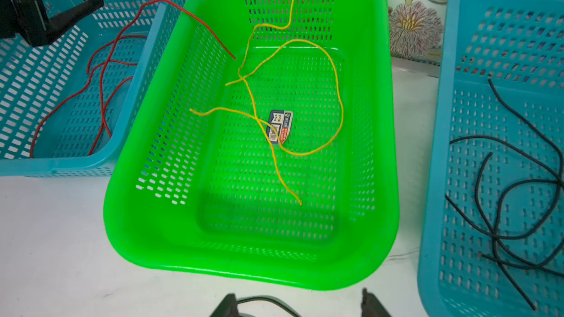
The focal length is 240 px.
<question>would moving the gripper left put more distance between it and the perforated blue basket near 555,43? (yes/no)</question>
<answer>yes</answer>
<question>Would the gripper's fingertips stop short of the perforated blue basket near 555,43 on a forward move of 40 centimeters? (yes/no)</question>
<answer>no</answer>
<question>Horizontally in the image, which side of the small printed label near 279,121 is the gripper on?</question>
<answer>right</answer>
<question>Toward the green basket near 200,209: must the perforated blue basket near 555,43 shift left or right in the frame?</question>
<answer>left</answer>
